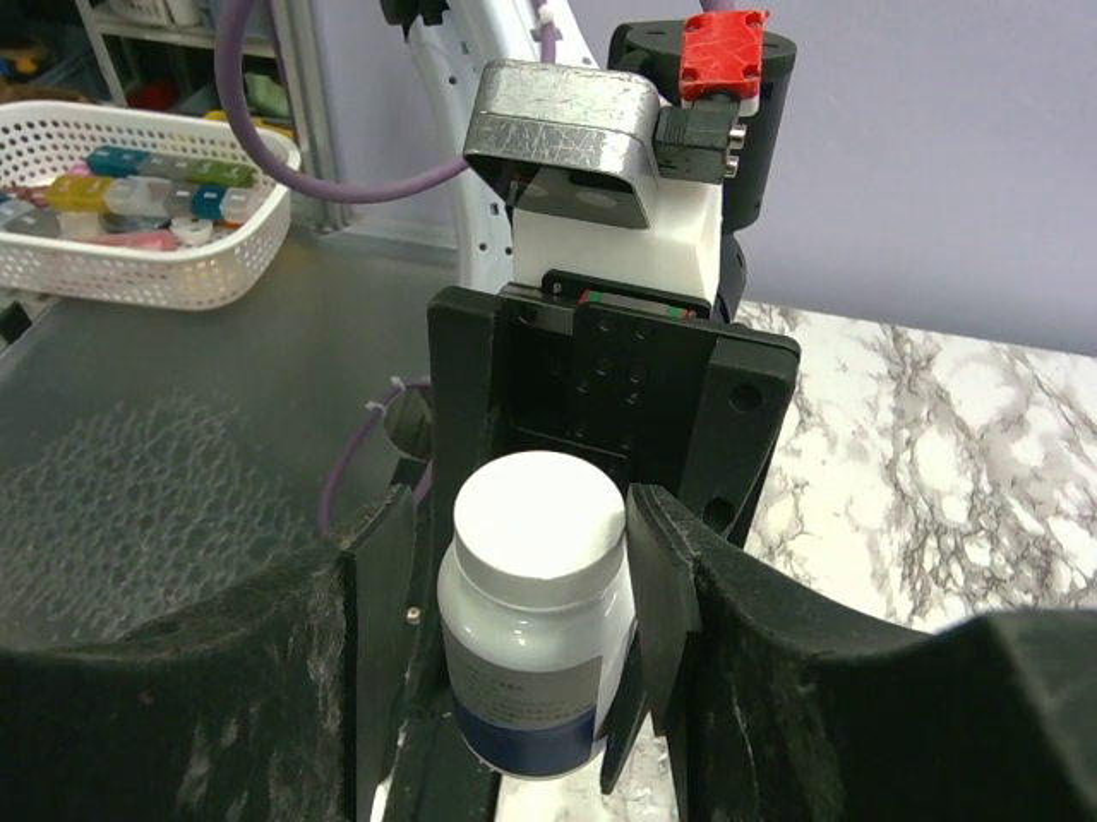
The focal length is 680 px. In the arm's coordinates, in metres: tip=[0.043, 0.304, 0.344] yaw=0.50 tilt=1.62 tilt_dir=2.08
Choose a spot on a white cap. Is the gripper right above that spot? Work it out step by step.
White cap: at (539, 518)
Spot straight below the gripper: (519, 505)
Error right in the picture ≈ 0.005 m
Error up in the picture ≈ -0.004 m
Picture right, in the arm's axes = (cos(yaw), sin(yaw)) = (cos(0.50), sin(0.50)) = (0.878, 0.479)
Picture up, in the arm's axes = (-sin(yaw), cos(yaw)) = (-0.479, 0.878)
Move = error right × picture right + error up × picture up = 0.005 × (0.878, 0.479) + (-0.004) × (-0.479, 0.878) = (0.006, -0.001) m
Target = tip + move = (0.043, 0.304) + (0.006, -0.001) = (0.049, 0.303) m
Length of the move = √(0.006² + (-0.001)²) = 0.006 m
Lined up (within 0.02 m)? 0.006 < 0.02, so yes
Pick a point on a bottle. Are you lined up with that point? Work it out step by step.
Bottle: at (535, 589)
Spot straight below the gripper: (519, 505)
Error right in the picture ≈ 0.004 m
Error up in the picture ≈ -0.020 m
Picture right, in the arm's axes = (cos(yaw), sin(yaw)) = (cos(0.50), sin(0.50)) = (0.878, 0.479)
Picture up, in the arm's axes = (-sin(yaw), cos(yaw)) = (-0.479, 0.878)
Move = error right × picture right + error up × picture up = 0.004 × (0.878, 0.479) + (-0.020) × (-0.479, 0.878) = (0.013, -0.016) m
Target = tip + move = (0.043, 0.304) + (0.013, -0.016) = (0.056, 0.288) m
Length of the move = √(0.013² + (-0.016)²) = 0.021 m
Lined up (within 0.02 m)? 0.021 ≥ 0.02, so no
